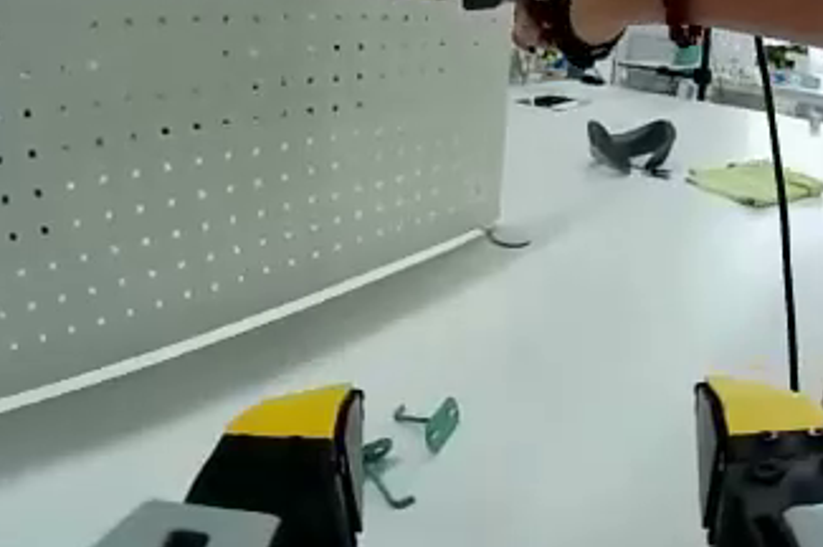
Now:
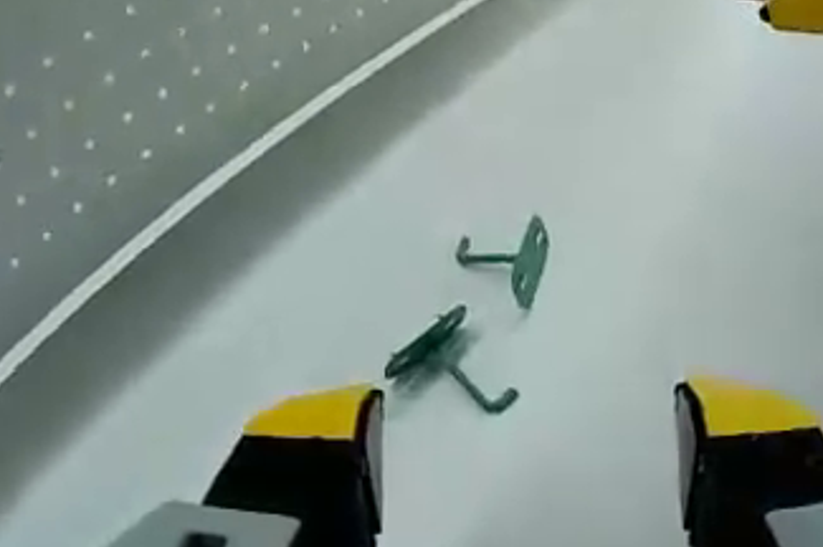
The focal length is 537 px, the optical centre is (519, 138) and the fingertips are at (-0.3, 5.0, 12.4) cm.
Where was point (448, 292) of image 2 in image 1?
[380, 431]
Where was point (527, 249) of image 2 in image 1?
[440, 416]
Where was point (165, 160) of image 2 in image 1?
[171, 311]
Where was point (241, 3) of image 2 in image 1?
[248, 191]
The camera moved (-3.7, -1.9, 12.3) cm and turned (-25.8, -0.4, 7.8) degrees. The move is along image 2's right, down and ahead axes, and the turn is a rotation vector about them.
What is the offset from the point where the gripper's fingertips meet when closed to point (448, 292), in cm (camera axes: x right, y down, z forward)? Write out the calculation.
Match in image 1: (380, 431)
Lens distortion: too large to triangulate
Estimated depth: about 23.8 cm
Right of the camera: about -3.3 cm
Down from the camera: about 7.1 cm
From the fingertips = (right, down, depth) - fingertips = (-3.3, 7.1, 23.8) - (-0.3, 5.0, 12.4) = (-3.0, 2.1, 11.4) cm
If I closed now, would that point be between the fingertips? no
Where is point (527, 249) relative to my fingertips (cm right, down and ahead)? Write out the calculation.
Match in image 1: (440, 416)
Lens distortion: too large to triangulate
Estimated depth: about 23.1 cm
Right of the camera = (x - centre x) * depth / focal length = (527 - 519) * 23.1 / 537 = 0.3 cm
Down from the camera = (y - centre y) * depth / focal length = (249 - 138) * 23.1 / 537 = 4.8 cm
From the fingertips = (right, down, depth) - fingertips = (0.3, 4.8, 23.1) - (-0.3, 5.0, 12.4) = (0.6, -0.2, 10.7) cm
If I closed now, would that point be between the fingertips? no
